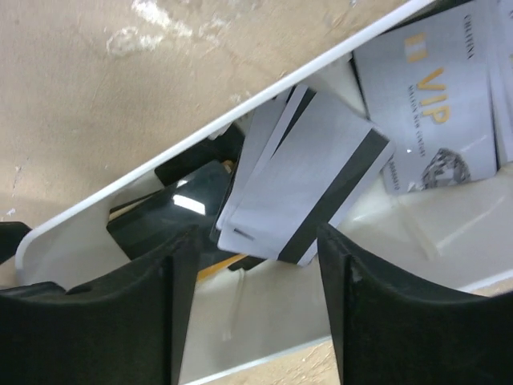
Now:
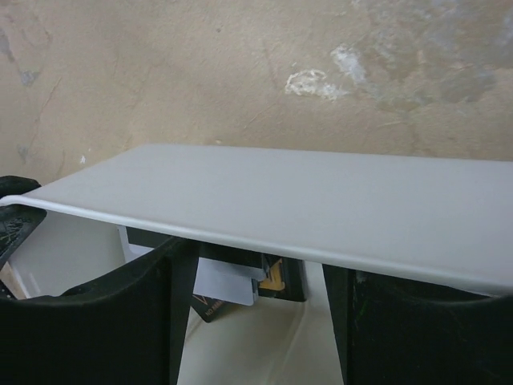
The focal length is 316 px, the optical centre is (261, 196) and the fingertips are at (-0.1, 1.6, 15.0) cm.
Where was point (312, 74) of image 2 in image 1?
[125, 33]
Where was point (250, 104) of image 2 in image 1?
[85, 83]
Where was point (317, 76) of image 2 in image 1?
[130, 33]
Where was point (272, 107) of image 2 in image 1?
[106, 78]
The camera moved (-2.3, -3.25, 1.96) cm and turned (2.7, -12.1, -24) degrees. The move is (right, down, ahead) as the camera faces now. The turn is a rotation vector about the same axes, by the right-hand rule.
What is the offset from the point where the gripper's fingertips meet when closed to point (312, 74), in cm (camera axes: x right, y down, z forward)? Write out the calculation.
Match in image 1: (125, 33)
Lens distortion: small
With the camera's turn undone = (125, 33) rotated by (-2.7, 12.1, 24) degrees = (267, 32)
Disparity in x = 267 - 312 = -45 px
Pixels from centre = 267 - 261 = 6 px
Depth = (focal length * move right - pixels from centre * move ahead) / disparity = (316 * (-2.3) - 6 * 1.96) / (-45) = (-726.8 - 11.76) / (-45) = -738.56 / (-45) = 16.4 cm
Right of the camera = (x - centre x) * depth / focal length = (312 - 261) * 16.4 / 316 = 2.6 cm
Down from the camera = (y - centre y) * depth / focal length = (74 - 196) * 16.4 / 316 = -6.3 cm
From the fingertips = (right, down, depth) - fingertips = (2.6, -6.3, 16.4) - (-0.1, 1.6, 15.0) = (2.7, -7.9, 1.4) cm
If I closed now, would that point be between the fingertips? no
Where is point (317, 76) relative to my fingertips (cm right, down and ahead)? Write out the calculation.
Match in image 1: (130, 33)
Lens distortion: small
With the camera's turn undone = (130, 33) rotated by (-2.7, 12.1, 24) degrees = (271, 34)
Disparity in x = 271 - 317 = -46 px
Pixels from centre = 271 - 261 = 10 px
Depth = (focal length * move right - pixels from centre * move ahead) / disparity = (316 * (-2.3) - 10 * 1.96) / (-46) = (-726.8 - 19.6) / (-46) = -746.4 / (-46) = 16.2 cm
Right of the camera = (x - centre x) * depth / focal length = (317 - 261) * 16.2 / 316 = 2.9 cm
Down from the camera = (y - centre y) * depth / focal length = (76 - 196) * 16.2 / 316 = -6.2 cm
From the fingertips = (right, down, depth) - fingertips = (2.9, -6.2, 16.2) - (-0.1, 1.6, 15.0) = (3.0, -7.8, 1.2) cm
If I closed now, would that point be between the fingertips? no
